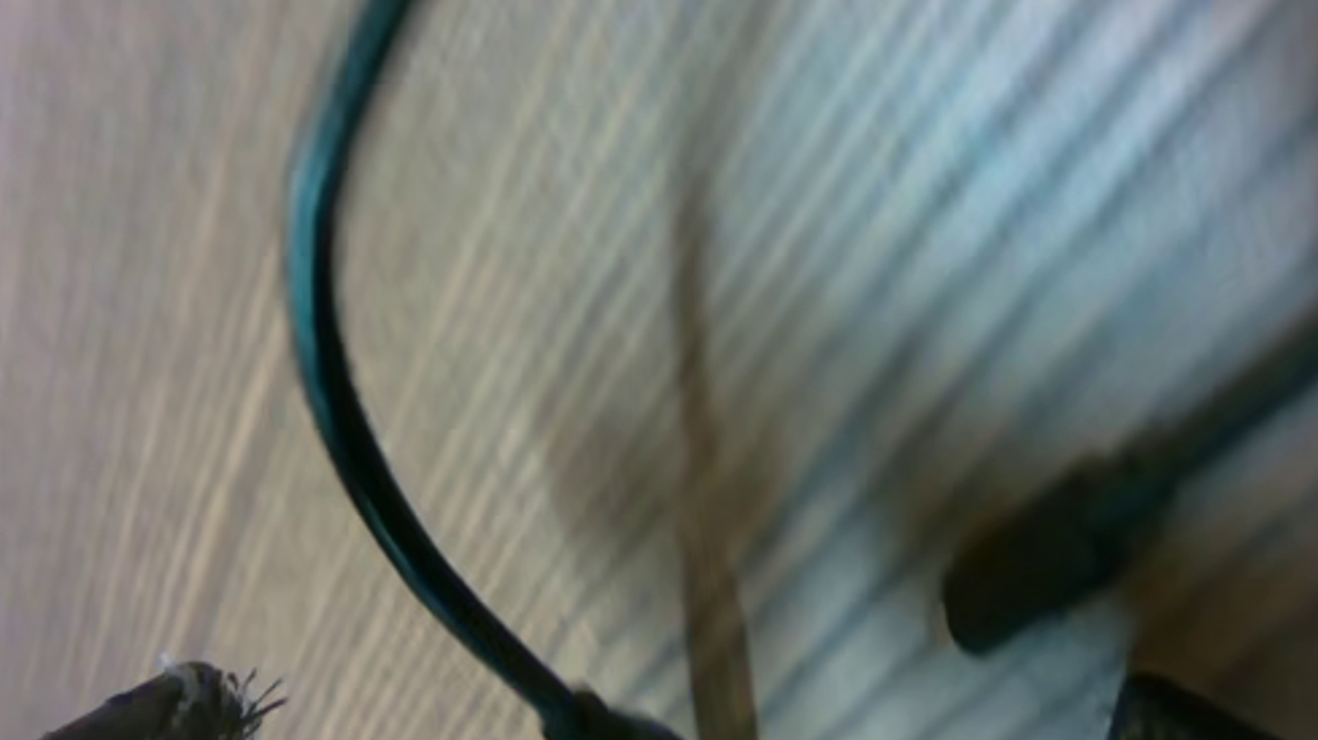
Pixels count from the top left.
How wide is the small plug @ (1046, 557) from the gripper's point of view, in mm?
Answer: approximately 12 mm
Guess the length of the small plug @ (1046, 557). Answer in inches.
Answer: approximately 1.2 in
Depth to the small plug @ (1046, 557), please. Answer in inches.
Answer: approximately 4.0 in
